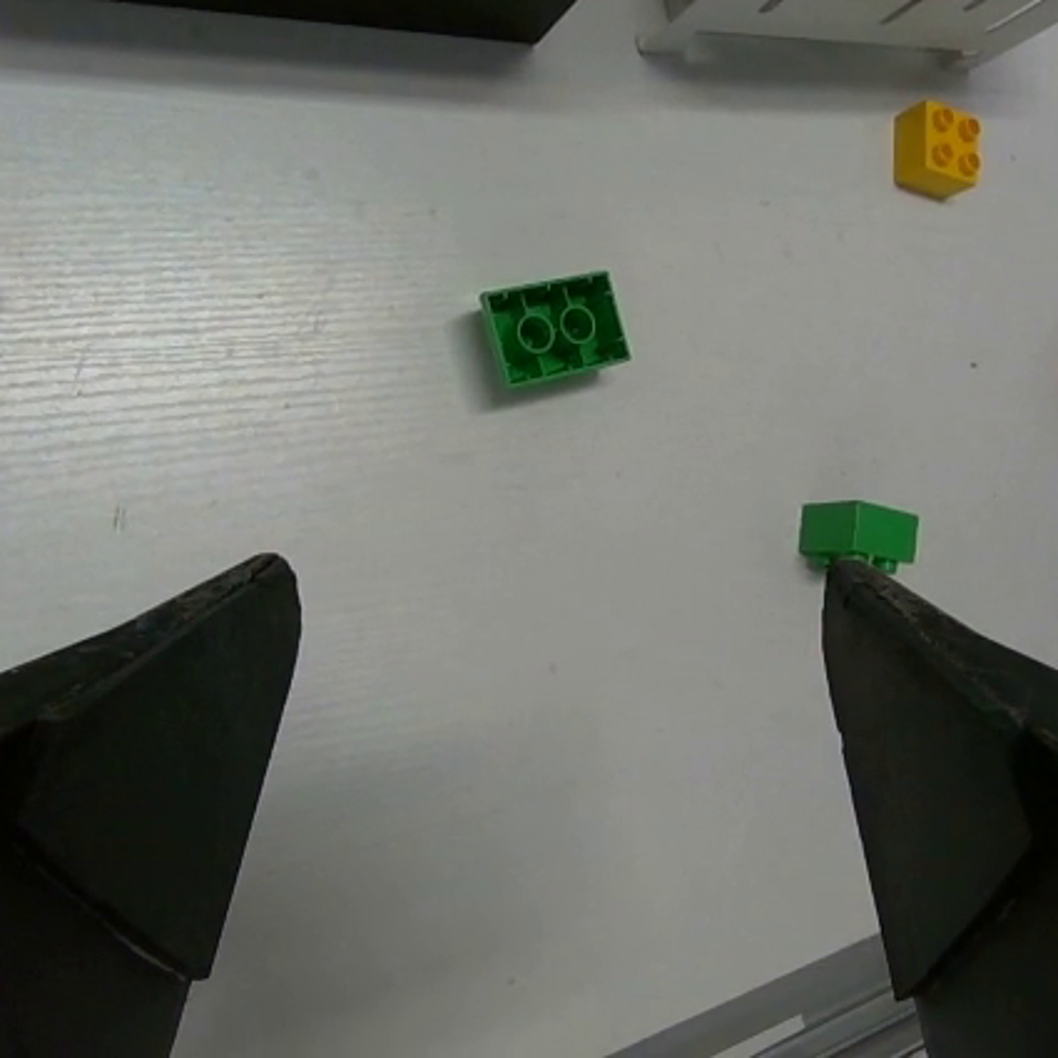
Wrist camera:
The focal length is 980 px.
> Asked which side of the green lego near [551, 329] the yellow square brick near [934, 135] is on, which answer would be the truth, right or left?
right
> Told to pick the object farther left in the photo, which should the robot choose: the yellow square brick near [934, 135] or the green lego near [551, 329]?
the green lego
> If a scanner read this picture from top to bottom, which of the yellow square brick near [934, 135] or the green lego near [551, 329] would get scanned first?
the yellow square brick
